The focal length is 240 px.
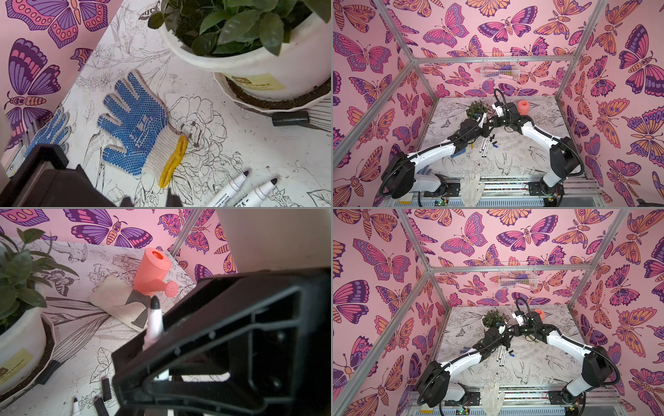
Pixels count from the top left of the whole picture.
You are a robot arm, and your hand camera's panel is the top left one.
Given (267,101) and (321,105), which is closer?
(321,105)

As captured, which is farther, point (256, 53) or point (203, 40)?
point (203, 40)

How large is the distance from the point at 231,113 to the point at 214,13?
0.186 metres

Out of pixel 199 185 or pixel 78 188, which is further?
pixel 199 185

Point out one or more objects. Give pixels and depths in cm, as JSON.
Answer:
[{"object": "plant pot", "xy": [303, 60], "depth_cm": 20.3}]

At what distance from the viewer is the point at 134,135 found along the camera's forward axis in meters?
0.406

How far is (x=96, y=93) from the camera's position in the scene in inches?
20.52

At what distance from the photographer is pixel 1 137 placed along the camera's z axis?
8.4 centimetres

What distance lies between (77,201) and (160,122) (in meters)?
0.269

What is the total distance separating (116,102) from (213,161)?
226 millimetres

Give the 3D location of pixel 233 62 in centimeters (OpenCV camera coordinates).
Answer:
(5.0, -2.9, 17.6)

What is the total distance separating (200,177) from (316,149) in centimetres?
13.5

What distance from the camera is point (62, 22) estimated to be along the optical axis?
579 millimetres

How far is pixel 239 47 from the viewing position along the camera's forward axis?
18.6cm

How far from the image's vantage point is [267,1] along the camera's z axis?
0.128 metres

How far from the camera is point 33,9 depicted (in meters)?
0.526

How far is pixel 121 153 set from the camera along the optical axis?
415 mm

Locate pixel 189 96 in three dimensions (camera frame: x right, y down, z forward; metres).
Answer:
(0.036, -0.012, 0.369)
